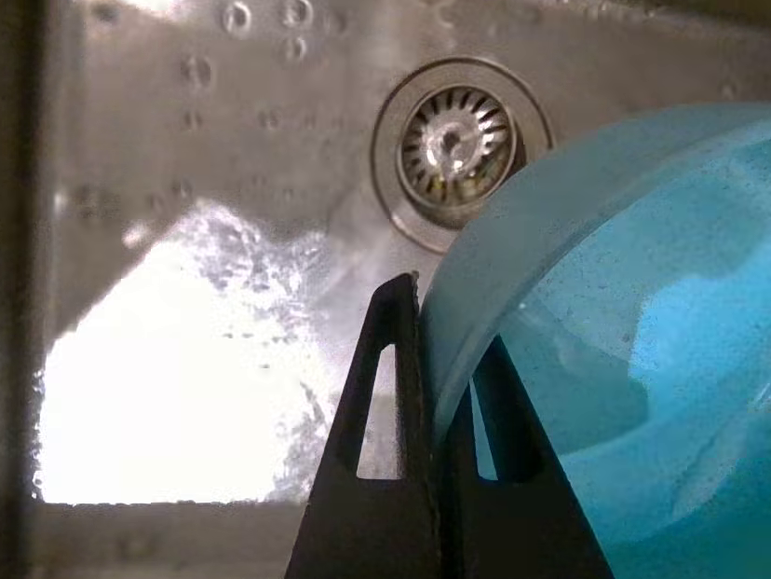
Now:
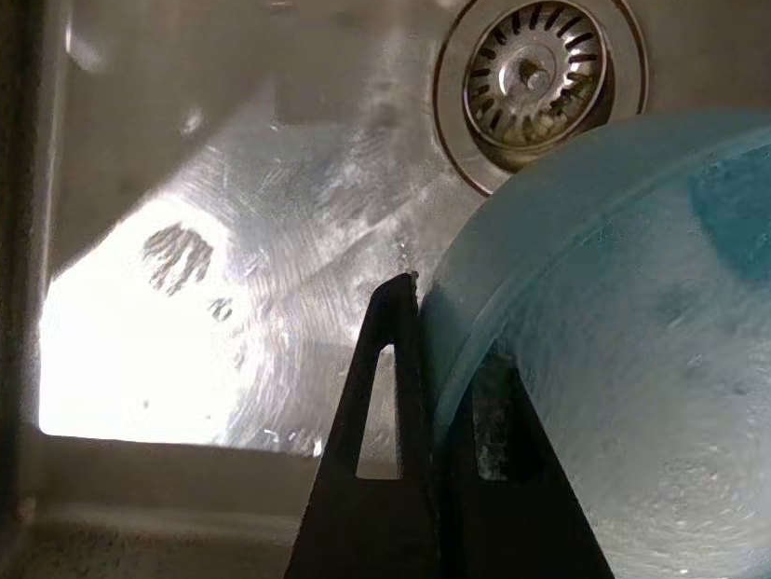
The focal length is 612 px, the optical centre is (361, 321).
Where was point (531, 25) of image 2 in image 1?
[447, 106]
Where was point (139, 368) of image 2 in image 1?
[136, 428]
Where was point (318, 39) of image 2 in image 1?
[274, 127]
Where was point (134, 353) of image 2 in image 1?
[131, 414]
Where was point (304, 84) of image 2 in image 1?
[266, 164]
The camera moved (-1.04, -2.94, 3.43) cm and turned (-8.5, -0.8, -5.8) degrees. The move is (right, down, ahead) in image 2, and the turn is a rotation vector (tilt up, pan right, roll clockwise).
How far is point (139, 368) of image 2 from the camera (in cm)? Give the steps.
Match in image 1: (136, 428)
Lens distortion: small
With the camera's turn undone = (136, 428) rotated by (8.5, 0.8, 5.8) degrees = (143, 314)
Parallax in y = 314 - 368 = -54 px
Pixels from centre = 314 - 321 = -7 px
Depth = (focal length · move down - pixels from centre · move ahead) / parallax = (612 · (-2.94) - (-7) · 3.43) / (-54) = (-1799.28 - (-24.01)) / (-54) = -1775.27 / (-54) = 32.9 cm
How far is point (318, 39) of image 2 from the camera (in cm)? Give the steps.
Match in image 1: (274, 127)
Lens distortion: small
With the camera's turn undone = (274, 127) rotated by (8.5, 0.8, 5.8) degrees = (304, 14)
Parallax in y = 14 - 39 = -25 px
Pixels from centre = 14 - 321 = -307 px
Depth = (focal length · move down - pixels from centre · move ahead) / parallax = (612 · (-2.94) - (-307) · 3.43) / (-25) = (-1799.28 - (-1053.01)) / (-25) = -746.27 / (-25) = 29.9 cm
